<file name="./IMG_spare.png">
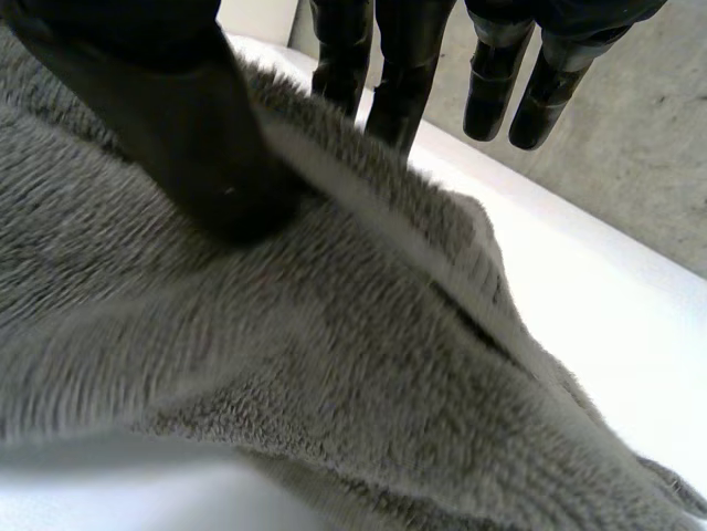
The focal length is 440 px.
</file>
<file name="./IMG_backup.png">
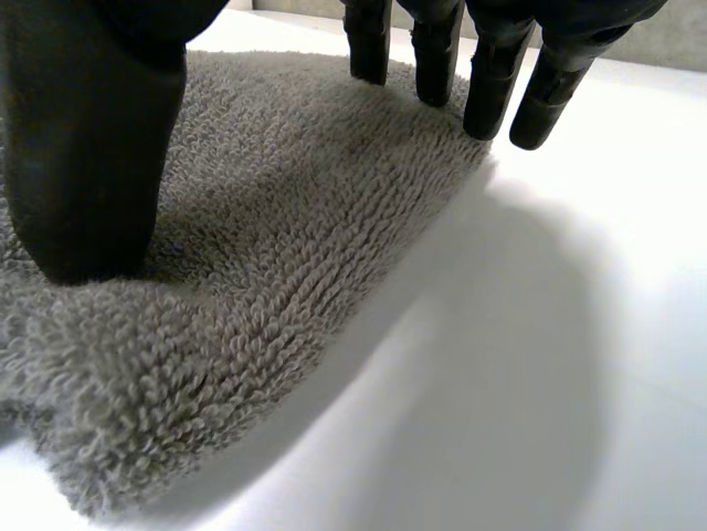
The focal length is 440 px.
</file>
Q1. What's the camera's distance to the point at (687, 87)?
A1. It's about 0.448m away.

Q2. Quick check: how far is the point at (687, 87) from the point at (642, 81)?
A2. My estimate is 0.042m.

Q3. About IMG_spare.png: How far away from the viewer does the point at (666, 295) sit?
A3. Close to 0.449m.

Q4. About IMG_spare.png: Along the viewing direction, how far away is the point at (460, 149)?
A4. 0.636m or so.

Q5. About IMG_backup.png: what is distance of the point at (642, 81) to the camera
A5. The point at (642, 81) sits about 0.464m away.

